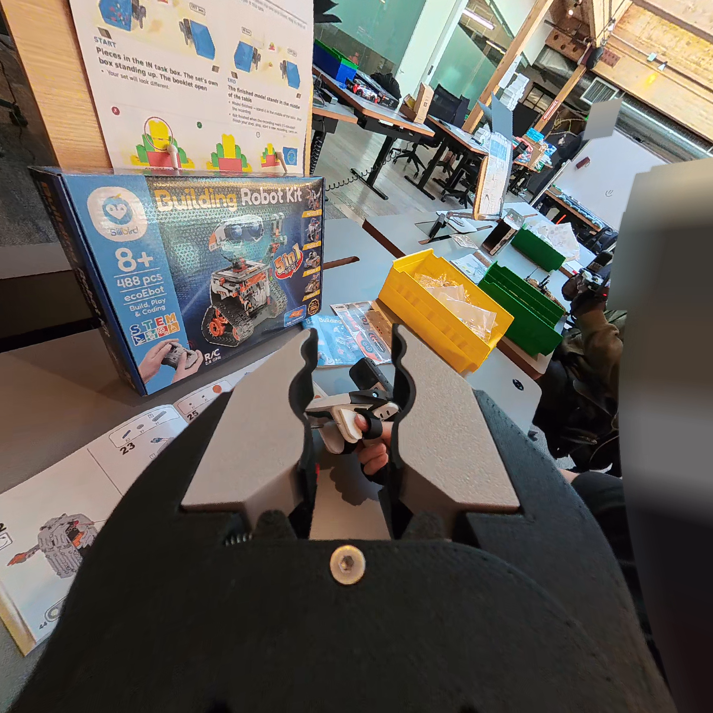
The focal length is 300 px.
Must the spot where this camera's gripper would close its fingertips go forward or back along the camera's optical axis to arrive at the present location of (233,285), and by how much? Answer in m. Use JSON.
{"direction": "forward", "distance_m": 0.234}

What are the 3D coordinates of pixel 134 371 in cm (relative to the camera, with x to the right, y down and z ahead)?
(-24.3, 1.6, 32.6)

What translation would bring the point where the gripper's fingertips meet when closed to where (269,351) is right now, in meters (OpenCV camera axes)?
(-0.143, 0.007, 0.338)

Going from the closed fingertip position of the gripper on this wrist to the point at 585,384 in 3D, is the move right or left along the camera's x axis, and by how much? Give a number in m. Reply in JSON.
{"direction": "right", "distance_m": 0.772}

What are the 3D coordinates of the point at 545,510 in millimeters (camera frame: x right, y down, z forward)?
(39, 32, 62)

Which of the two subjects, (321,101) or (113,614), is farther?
(321,101)

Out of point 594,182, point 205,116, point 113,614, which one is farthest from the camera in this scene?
point 594,182

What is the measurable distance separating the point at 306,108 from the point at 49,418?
52.5cm

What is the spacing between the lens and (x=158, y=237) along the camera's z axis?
29.6cm

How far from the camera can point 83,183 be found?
23.8 centimetres

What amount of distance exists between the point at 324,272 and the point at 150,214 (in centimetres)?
44.1

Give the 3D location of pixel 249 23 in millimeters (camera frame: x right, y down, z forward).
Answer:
(-124, -385, 346)

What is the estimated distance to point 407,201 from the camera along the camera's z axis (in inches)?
146.34

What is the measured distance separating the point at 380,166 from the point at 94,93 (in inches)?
134.83

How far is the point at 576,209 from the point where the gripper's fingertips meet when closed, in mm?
4000

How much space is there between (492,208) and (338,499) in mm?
1460

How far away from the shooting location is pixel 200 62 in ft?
1.07

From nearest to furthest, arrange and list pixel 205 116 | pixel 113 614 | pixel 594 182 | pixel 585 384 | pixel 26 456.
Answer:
pixel 113 614 → pixel 26 456 → pixel 205 116 → pixel 585 384 → pixel 594 182

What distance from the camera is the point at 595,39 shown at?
499.4 centimetres

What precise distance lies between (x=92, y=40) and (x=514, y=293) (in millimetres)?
1073

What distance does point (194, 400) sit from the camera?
0.38 meters

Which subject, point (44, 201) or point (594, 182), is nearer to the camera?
point (44, 201)

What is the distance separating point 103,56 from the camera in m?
0.27

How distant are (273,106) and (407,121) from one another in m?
2.78

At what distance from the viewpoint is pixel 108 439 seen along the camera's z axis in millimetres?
313

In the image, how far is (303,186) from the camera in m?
0.42

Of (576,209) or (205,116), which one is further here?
(576,209)
